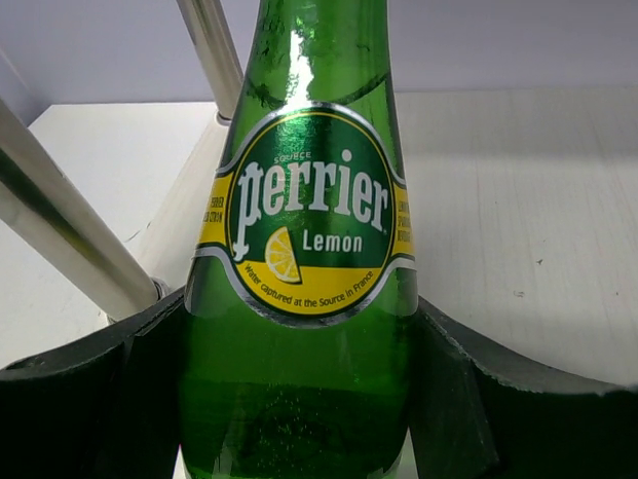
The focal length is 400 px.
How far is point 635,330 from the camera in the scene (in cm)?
20.9

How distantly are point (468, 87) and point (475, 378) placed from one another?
348 mm

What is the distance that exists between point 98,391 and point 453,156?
29.5cm

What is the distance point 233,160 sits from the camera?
9.2cm

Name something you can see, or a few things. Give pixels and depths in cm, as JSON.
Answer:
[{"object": "green Perrier Lemon bottle", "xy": [303, 232], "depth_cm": 8.4}]

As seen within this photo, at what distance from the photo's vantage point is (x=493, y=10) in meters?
0.31

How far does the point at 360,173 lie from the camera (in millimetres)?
89

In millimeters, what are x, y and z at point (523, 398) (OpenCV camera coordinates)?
(27, 21, 53)

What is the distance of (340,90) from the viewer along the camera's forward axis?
0.09 m

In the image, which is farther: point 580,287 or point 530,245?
point 530,245

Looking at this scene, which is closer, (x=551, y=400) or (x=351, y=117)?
(x=551, y=400)

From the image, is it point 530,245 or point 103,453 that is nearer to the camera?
point 103,453

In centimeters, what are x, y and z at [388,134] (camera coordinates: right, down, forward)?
(1.7, -2.5, 9.7)

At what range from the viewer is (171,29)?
1.263 feet

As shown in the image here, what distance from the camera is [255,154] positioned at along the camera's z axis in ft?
0.29

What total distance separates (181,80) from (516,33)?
12.72 inches

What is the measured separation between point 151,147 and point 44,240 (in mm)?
265

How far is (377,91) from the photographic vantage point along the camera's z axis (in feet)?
0.31
